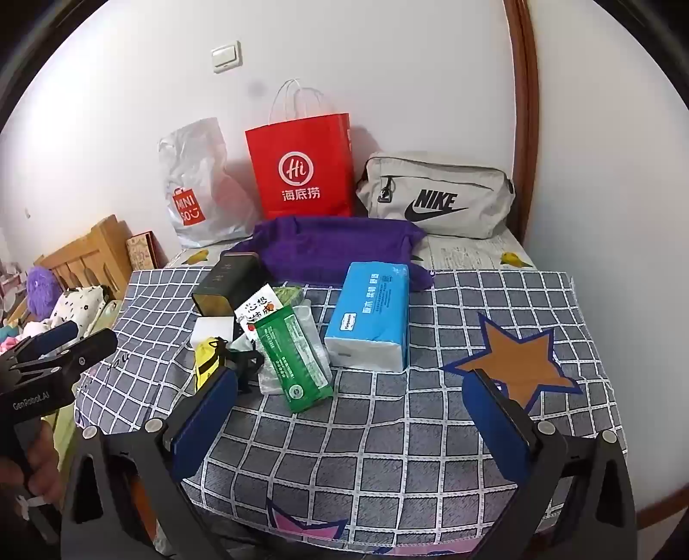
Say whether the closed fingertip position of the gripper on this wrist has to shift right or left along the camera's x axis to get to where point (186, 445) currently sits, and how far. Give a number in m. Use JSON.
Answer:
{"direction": "left", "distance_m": 0.051}

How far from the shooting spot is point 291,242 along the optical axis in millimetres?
579

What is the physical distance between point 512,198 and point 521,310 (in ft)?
1.308

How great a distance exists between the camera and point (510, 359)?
11.62 inches

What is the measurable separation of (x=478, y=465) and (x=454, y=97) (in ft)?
2.525

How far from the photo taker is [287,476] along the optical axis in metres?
0.212

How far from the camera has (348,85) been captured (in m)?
0.522

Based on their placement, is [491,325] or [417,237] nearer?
[491,325]

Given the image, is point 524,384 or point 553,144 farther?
point 553,144

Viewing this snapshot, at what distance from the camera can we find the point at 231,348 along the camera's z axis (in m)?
0.306

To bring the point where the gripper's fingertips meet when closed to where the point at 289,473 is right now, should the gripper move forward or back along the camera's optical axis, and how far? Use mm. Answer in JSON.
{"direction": "forward", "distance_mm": 85}

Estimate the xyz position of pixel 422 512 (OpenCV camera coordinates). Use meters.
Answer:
(0.068, 0.205, 0.178)

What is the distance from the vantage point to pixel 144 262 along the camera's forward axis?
820mm

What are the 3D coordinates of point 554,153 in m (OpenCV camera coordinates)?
(0.514, -0.350, 0.446)

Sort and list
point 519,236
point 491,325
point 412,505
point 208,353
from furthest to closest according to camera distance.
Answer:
point 519,236 > point 491,325 > point 208,353 > point 412,505

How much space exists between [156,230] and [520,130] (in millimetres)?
1264

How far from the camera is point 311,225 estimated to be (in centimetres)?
61.6

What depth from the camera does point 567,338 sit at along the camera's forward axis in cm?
29.8

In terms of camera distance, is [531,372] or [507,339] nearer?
[531,372]

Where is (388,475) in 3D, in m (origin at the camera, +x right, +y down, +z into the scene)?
(0.035, 0.169, 0.203)

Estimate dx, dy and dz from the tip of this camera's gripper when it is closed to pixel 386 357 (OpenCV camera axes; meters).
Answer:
(0.040, 0.037, 0.166)

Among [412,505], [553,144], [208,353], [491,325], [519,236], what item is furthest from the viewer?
[519,236]

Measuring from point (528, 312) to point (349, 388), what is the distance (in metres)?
0.304

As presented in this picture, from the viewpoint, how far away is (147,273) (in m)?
0.524

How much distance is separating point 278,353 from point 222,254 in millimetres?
280

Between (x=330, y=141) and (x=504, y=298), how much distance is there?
1.541ft

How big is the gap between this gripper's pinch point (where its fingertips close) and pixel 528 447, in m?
0.091
